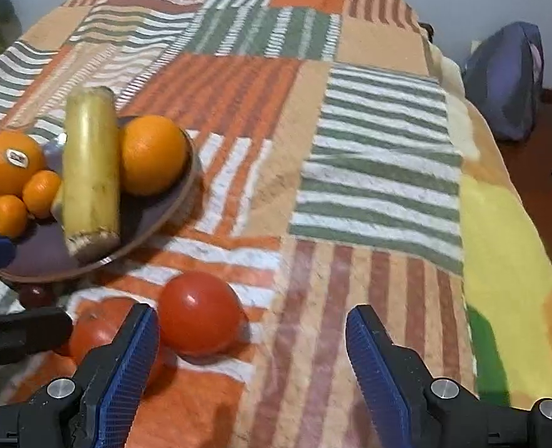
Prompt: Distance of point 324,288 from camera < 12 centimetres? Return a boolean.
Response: false

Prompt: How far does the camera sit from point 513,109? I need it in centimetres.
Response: That's 114.4 centimetres.

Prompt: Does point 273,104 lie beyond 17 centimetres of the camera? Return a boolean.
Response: true

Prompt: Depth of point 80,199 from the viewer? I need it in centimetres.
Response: Maybe 20.6 centimetres.

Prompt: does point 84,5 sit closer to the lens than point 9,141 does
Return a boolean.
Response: false

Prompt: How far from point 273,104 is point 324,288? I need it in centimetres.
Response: They're about 20.3 centimetres apart.

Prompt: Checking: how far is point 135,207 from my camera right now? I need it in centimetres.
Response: That's 26.7 centimetres.

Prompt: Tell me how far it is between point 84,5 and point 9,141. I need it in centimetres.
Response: ~44.4 centimetres

